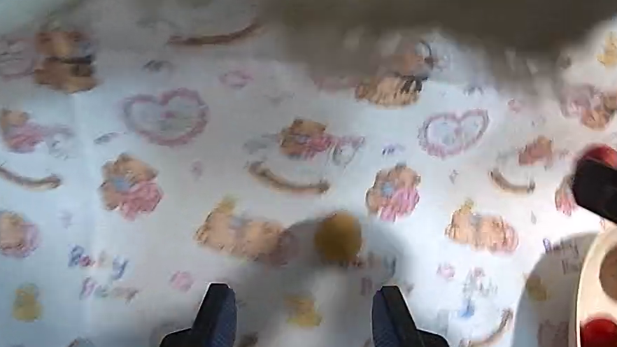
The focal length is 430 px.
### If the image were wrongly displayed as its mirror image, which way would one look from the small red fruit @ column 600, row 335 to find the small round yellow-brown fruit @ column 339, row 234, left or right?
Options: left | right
right

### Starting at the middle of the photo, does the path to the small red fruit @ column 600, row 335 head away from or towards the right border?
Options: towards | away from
towards

